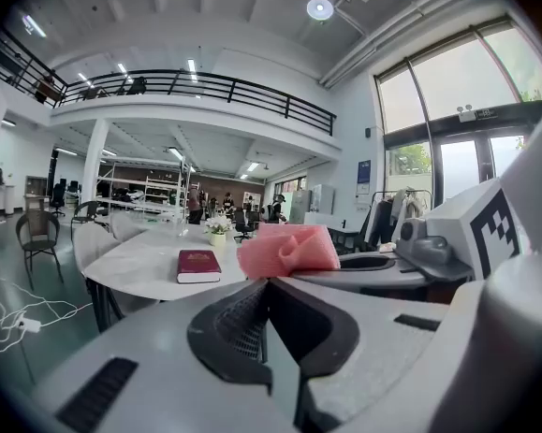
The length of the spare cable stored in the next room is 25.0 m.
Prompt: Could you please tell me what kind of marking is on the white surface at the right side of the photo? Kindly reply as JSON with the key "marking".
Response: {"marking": "black and white blocky square pattern"}

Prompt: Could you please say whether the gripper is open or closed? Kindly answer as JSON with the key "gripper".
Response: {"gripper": "closed"}

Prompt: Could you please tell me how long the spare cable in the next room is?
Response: The spare cable is 25.0 m long.

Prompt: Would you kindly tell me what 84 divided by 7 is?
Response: 84 divided by 7 is 12.

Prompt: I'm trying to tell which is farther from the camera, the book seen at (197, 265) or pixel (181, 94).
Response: pixel (181, 94)

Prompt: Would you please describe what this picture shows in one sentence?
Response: A gripper is seen in a bright, high-ceilinged room with a balcony, with a pink cloth at its tips and a white table holding a dark red book and a potted plant nearby.

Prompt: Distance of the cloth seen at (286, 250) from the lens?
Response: about 0.12 m

